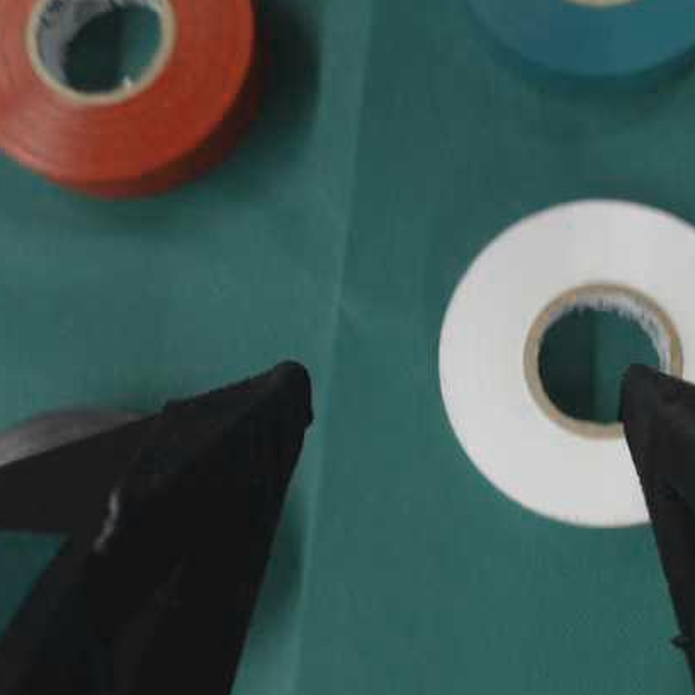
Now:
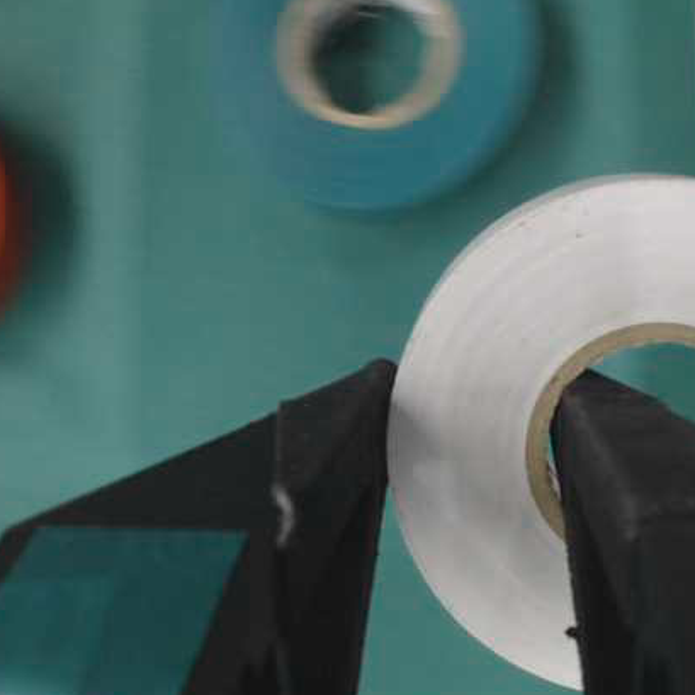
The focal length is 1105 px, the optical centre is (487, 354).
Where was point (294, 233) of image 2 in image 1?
[508, 103]
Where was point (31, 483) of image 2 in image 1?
[245, 305]
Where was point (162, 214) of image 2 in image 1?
[389, 77]
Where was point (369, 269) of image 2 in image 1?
[574, 140]
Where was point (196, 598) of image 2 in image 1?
on the gripper
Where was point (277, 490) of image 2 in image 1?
on the gripper
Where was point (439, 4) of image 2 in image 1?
out of view
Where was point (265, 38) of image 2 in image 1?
out of view
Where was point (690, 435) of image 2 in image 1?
on the gripper
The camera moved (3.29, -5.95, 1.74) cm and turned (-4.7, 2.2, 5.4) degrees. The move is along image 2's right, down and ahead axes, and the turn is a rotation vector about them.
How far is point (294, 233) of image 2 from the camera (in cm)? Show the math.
Match in image 1: (508, 103)
Lens distortion: small
Without the rotation = (508, 103) rotated by (4.7, -2.2, -5.4) degrees = (437, 7)
Shift in y = 7 - 233 = -226 px
Pixels from centre = 7 - 354 = -347 px
Depth = (focal length * move down - pixels from centre * move ahead) / shift = (1105 * (-5.95) - (-347) * 1.74) / (-226) = (-6574.75 - (-603.78)) / (-226) = -5970.97 / (-226) = 26.4 cm
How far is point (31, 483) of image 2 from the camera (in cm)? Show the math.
Match in image 1: (245, 305)
Lens distortion: small
Without the rotation = (245, 305) rotated by (4.7, -2.2, -5.4) degrees = (191, 238)
Shift in y = 238 - 483 = -245 px
Pixels from centre = 238 - 354 = -116 px
Depth = (focal length * move down - pixels from centre * move ahead) / shift = (1105 * (-5.95) - (-116) * 1.74) / (-245) = (-6574.75 - (-201.84)) / (-245) = -6372.91 / (-245) = 26.0 cm
